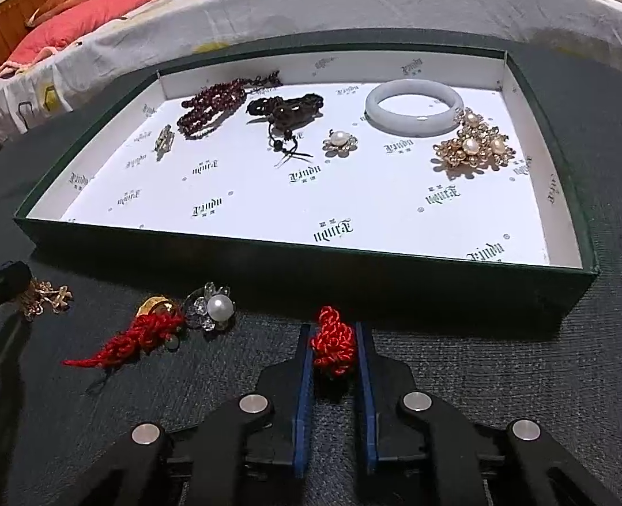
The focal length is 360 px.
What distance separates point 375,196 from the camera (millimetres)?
About 176 millimeters

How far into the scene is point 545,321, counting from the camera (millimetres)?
About 117 millimeters

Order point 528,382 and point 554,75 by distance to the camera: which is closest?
Point 528,382

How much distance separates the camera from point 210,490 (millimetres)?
About 52 millimeters

